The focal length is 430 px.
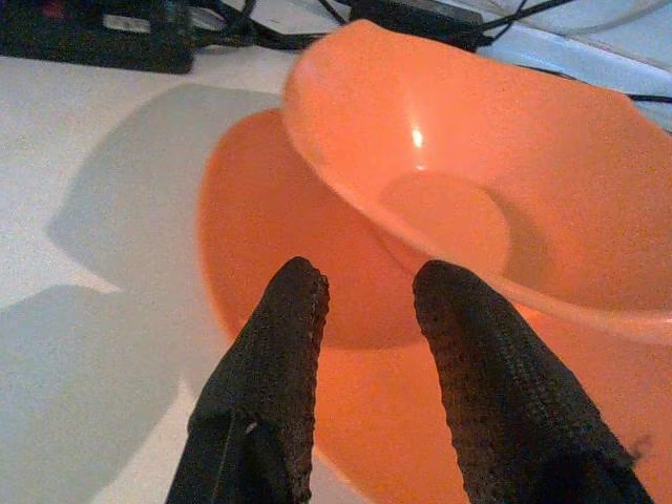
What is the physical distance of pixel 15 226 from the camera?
0.553 ft

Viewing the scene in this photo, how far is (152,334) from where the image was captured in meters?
0.150

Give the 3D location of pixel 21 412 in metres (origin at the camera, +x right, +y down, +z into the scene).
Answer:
(-0.095, 0.047, 0.126)

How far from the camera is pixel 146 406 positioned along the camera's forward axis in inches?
5.25

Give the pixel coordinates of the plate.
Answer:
(261, 242)

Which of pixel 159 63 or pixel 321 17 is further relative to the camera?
pixel 321 17

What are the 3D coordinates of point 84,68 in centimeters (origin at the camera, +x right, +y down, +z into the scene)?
(-15.6, -11.3, 25.4)

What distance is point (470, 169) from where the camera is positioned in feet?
0.759

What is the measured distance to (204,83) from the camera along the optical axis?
10.80 inches

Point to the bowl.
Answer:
(495, 158)

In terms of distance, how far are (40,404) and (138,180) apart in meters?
0.108

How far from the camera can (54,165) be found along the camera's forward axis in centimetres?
19.5

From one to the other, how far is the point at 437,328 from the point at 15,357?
135mm

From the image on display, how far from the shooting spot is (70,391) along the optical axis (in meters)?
0.132

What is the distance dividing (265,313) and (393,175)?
15.6 centimetres

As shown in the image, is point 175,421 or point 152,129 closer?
point 175,421

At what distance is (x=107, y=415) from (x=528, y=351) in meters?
0.124

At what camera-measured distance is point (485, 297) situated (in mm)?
79
